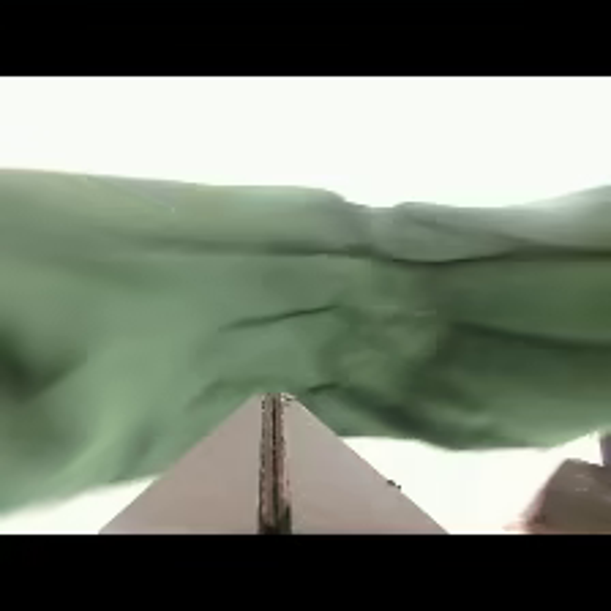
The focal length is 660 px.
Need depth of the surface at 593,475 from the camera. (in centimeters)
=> 55.6 centimeters
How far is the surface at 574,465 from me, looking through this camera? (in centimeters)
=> 57.1 centimeters
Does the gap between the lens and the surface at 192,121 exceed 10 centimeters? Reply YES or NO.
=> YES
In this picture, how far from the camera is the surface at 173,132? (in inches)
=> 11.9 inches
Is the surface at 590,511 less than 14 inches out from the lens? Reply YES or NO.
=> NO
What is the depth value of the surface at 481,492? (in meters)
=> 0.510 meters
